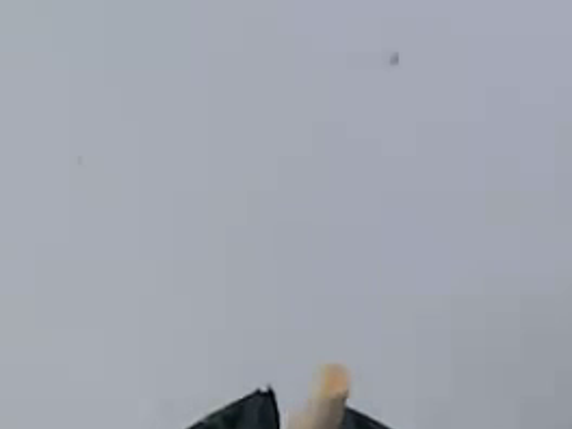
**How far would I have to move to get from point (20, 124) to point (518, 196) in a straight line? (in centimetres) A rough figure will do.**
12 centimeters

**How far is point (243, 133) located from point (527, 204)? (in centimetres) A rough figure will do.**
8 centimeters

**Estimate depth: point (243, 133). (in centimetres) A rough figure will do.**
24 centimeters

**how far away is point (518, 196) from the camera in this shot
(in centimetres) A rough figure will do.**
25 centimeters

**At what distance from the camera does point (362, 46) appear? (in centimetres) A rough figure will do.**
23 centimeters

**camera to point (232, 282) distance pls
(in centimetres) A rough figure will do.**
26 centimeters

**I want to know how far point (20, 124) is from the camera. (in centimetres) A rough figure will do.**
23 centimeters

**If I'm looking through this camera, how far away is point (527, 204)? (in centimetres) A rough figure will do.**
25 centimeters

